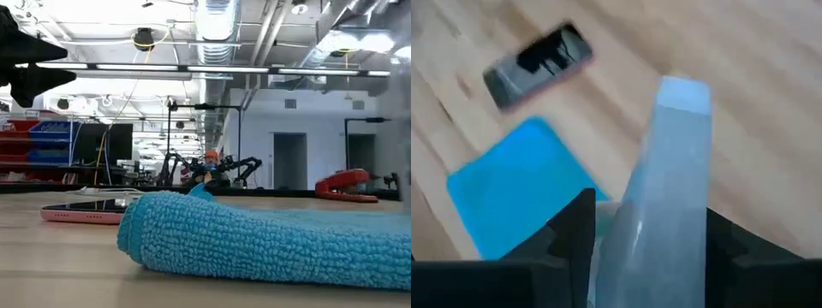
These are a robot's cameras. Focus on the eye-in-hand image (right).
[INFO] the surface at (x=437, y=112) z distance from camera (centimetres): 39.1
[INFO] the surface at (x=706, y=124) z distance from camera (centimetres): 9.0
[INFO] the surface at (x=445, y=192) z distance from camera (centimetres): 35.0
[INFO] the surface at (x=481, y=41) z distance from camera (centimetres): 42.2
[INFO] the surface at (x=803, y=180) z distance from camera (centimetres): 28.6
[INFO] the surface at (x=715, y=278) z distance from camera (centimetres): 6.8
